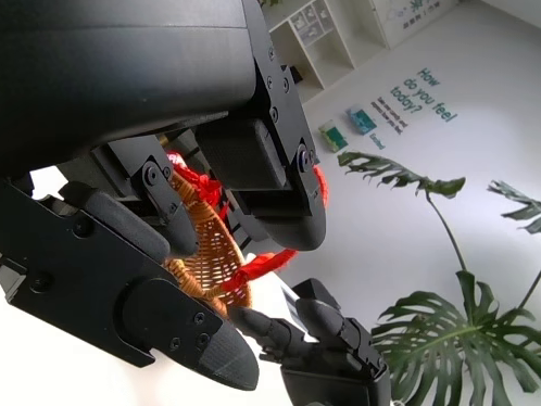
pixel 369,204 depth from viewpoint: 3.24 meters
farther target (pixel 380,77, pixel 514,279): Pixel 380,77
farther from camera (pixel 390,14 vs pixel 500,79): Pixel 390,14
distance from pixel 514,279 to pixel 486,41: 2.02 meters
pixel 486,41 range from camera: 3.51 meters
